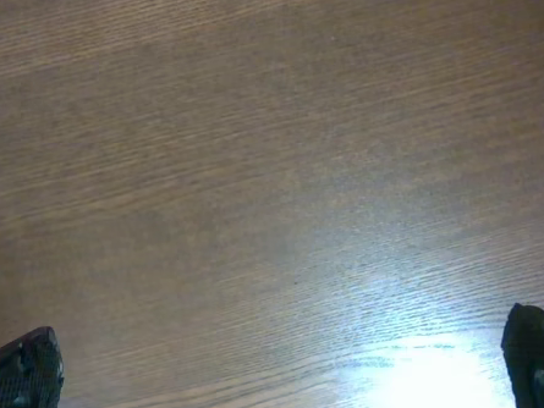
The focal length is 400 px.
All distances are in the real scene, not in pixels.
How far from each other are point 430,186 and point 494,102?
74mm

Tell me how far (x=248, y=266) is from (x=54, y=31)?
202mm

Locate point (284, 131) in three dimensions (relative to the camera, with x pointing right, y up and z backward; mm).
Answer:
(8, 50, -273)

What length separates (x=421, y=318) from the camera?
307 millimetres

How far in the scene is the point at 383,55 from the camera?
0.27m

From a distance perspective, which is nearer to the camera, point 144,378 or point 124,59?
point 124,59

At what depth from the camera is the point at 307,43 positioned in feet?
0.88

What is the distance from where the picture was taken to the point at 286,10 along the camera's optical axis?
0.859 feet

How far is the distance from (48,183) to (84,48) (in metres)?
0.09

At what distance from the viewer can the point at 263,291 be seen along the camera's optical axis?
28.8cm

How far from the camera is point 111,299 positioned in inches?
10.81

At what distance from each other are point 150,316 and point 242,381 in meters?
0.09

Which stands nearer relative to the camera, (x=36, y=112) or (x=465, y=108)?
(x=36, y=112)

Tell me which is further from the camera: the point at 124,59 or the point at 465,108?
the point at 465,108

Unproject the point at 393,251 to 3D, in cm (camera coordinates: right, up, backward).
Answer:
(8.9, -3.5, -29.6)

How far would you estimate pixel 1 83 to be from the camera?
0.24 m

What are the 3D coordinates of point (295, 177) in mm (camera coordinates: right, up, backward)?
(16, 18, -279)

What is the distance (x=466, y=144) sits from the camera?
0.956 feet

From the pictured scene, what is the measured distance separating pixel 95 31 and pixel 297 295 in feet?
0.74

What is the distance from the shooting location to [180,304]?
0.28 meters

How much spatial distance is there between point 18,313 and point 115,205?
0.340 feet
